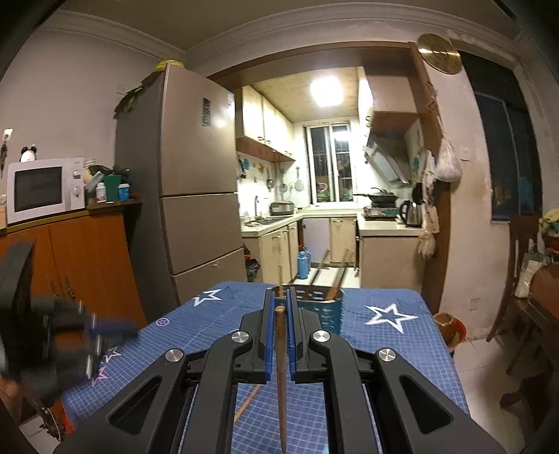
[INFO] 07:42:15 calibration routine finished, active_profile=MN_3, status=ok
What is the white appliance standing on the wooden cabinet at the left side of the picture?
A microwave oven
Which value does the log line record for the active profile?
MN_3
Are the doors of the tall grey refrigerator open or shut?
They are shut
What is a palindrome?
A palindrome is a word or phrase that reads the same forwards and backwards, such as "level".
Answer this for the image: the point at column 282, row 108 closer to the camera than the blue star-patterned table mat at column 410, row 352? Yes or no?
No.
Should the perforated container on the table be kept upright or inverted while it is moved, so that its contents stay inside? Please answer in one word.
Upright
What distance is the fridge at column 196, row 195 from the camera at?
97.2 centimeters.
